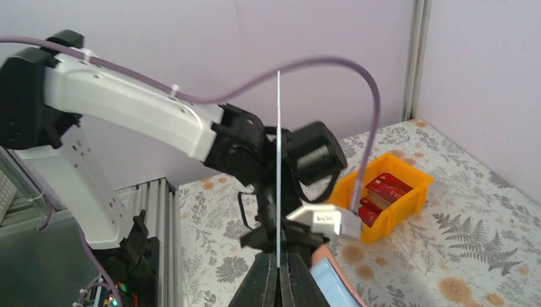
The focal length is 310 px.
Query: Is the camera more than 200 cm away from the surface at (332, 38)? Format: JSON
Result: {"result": false}
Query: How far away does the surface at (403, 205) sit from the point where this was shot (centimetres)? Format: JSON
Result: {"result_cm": 56.8}
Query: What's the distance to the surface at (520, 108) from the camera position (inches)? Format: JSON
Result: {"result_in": 23.0}
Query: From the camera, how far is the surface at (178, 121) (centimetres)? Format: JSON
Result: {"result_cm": 34.6}
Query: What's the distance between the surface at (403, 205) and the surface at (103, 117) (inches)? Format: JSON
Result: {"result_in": 19.8}
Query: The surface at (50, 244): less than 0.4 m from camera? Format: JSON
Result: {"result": false}
